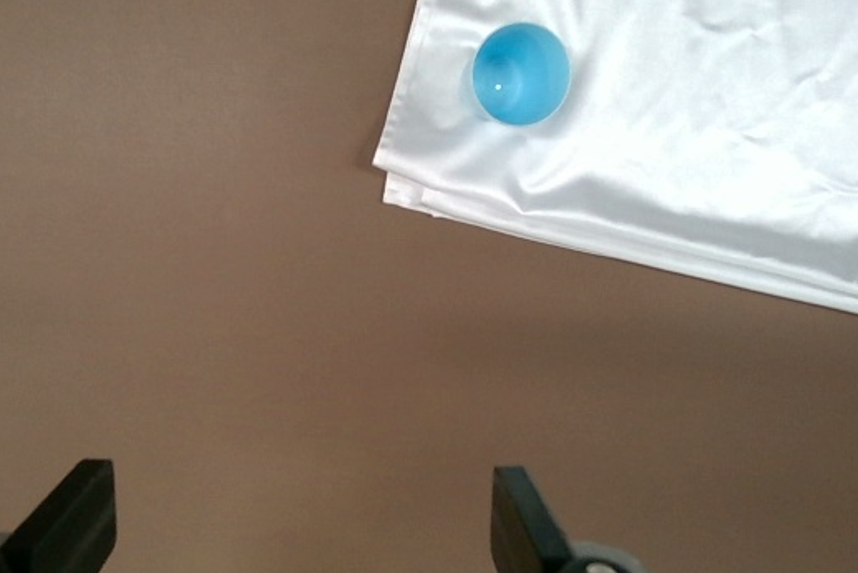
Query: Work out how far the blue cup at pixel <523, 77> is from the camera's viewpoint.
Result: Around 493 millimeters.
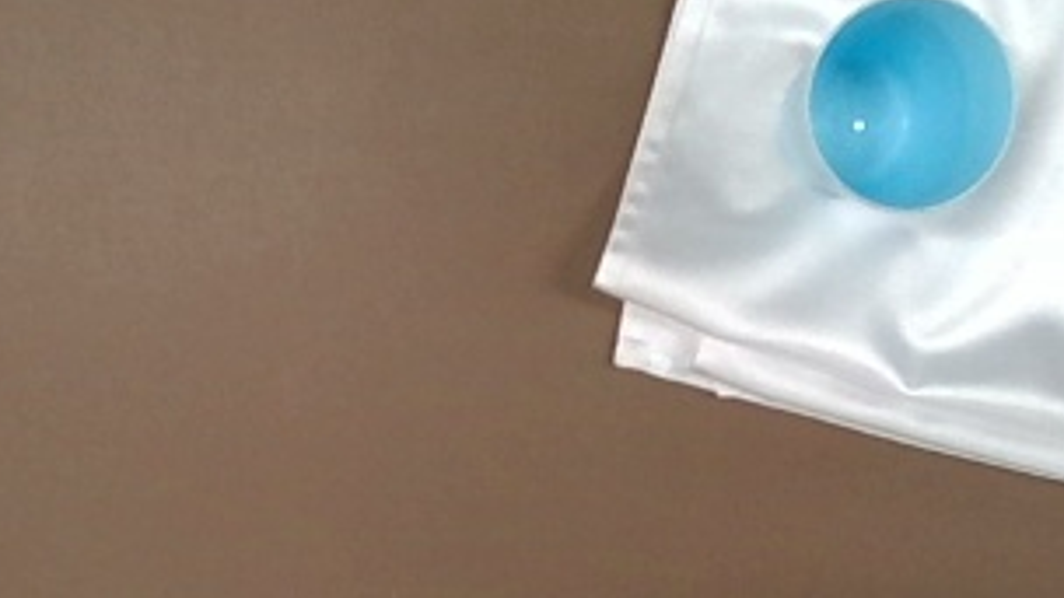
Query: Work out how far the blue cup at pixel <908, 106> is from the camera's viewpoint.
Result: Around 496 millimeters.
